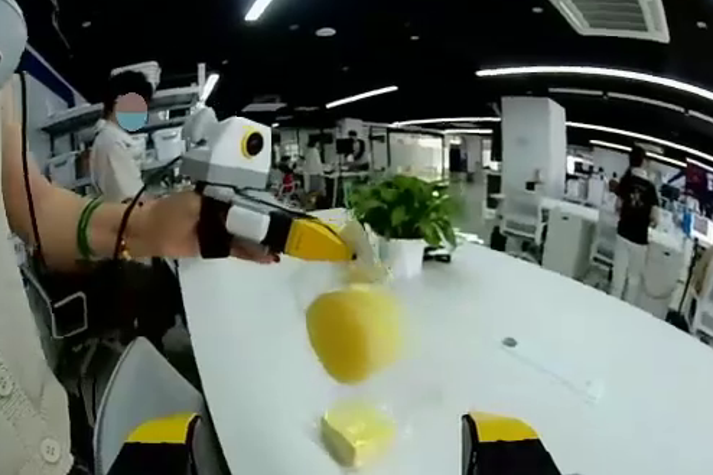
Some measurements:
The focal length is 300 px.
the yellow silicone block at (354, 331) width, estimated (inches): 2.9
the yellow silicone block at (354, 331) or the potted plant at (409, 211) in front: yellow silicone block
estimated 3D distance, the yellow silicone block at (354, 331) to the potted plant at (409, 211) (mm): 700
